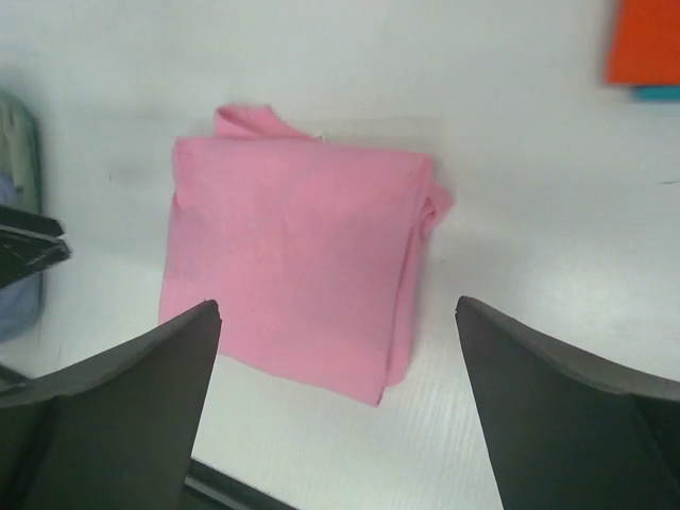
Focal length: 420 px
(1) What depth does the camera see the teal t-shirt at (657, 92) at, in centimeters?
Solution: ~28.5 centimeters
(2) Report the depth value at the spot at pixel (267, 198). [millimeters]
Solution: ~389 millimeters
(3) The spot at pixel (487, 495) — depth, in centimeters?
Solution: ~32.9 centimeters
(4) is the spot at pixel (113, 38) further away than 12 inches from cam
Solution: yes
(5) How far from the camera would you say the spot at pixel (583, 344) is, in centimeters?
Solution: ~30.8 centimeters
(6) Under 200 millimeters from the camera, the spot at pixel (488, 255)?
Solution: no
